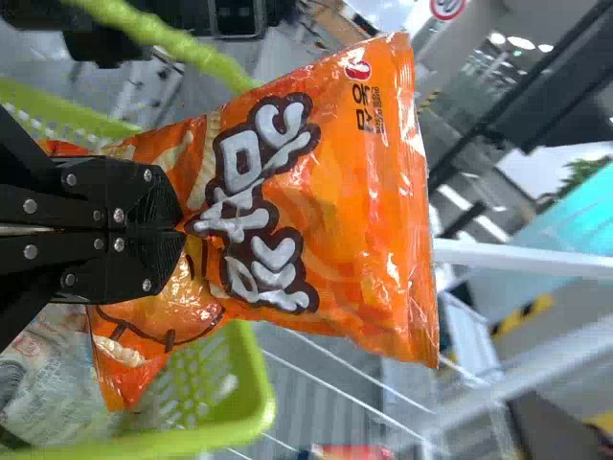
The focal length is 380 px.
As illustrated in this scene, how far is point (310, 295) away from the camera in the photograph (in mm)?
182

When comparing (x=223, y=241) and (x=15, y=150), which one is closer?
(x=15, y=150)

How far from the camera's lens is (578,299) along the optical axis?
5.353ft

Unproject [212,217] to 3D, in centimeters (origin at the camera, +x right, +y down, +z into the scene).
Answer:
(-4.5, -0.5, 17.3)

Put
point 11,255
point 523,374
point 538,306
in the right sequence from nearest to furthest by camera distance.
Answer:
point 11,255 < point 523,374 < point 538,306

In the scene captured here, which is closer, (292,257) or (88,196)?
(88,196)

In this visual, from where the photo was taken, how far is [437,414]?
435 mm

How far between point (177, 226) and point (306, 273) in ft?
0.214

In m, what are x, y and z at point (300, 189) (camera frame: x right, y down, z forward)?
(-0.005, -0.017, 0.167)

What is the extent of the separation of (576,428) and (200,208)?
4.559 feet

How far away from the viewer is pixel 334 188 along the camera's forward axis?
0.166 meters

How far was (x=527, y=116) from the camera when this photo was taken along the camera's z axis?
1.564 m

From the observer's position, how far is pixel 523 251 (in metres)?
0.313

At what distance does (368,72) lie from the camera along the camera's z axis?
0.167 metres

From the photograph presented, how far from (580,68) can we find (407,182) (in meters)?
1.710

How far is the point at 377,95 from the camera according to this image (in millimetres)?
166

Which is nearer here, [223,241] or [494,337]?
[223,241]

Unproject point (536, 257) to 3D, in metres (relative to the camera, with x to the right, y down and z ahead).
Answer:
(0.184, 0.024, 0.305)

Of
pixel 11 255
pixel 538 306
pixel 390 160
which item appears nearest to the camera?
pixel 11 255

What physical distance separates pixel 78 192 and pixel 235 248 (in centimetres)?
7.1

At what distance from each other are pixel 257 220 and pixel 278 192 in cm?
1.6

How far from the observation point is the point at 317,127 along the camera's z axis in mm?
171

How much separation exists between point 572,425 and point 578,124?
114.1cm
